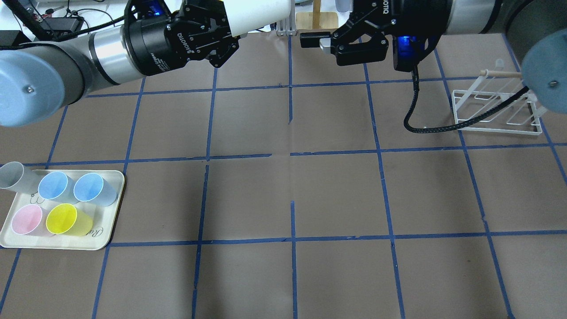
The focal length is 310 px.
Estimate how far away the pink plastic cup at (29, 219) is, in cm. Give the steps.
Actual span ≈ 7.9 cm
Opposite edges: (29, 204), (29, 234)
Apparent span = 234 - 204 = 30 px
Distance from the camera = focal length · actual span / apparent span = 310 · 7.9 / 30 = 81.6 cm
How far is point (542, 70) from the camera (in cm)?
27.9
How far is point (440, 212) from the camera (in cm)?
79.7
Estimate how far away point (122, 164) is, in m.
0.901
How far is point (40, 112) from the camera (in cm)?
33.8
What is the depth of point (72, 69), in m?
0.388
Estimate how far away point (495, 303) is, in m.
0.704
